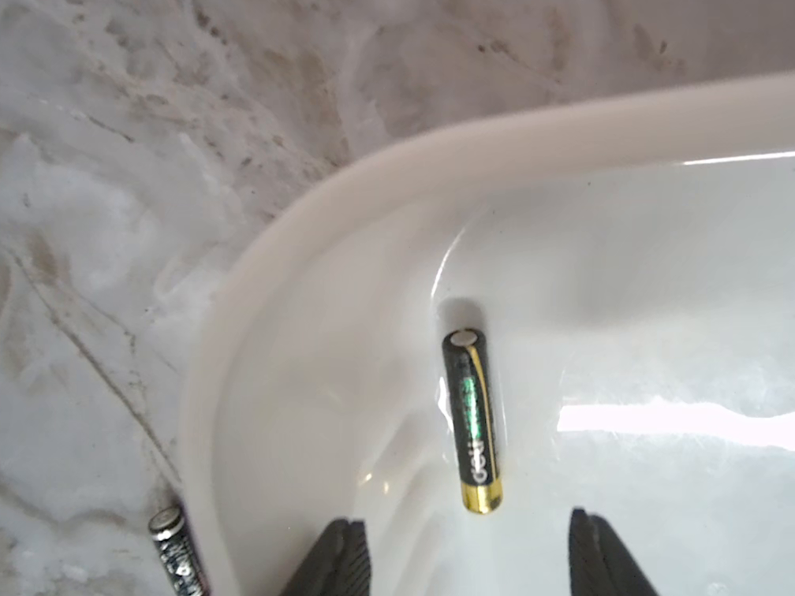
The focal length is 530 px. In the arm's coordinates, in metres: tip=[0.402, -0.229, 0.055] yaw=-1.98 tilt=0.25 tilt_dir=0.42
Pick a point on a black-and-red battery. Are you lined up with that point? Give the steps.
Black-and-red battery: at (186, 569)
Spot straight below the gripper: (502, 403)
Offset right in the image ≈ -0.103 m
Offset up in the image ≈ -0.070 m
Image right, in the arm's axes = (cos(yaw), sin(yaw)) = (cos(-1.98), sin(-1.98)) = (-0.398, -0.917)
Image up, in the arm's axes = (-sin(yaw), cos(yaw)) = (0.917, -0.398)
Move = offset right · image right + offset up · image up = -0.103 · (-0.398, -0.917) + (-0.070) · (0.917, -0.398) = (-0.023, 0.122) m
Goal = tip + move = (0.402, -0.229) + (-0.023, 0.122) = (0.379, -0.107) m
Distance to move = √((-0.023)² + 0.122²) = 0.124 m
Lined up (within 0.02 m)? 0.124 ≥ 0.02, so no
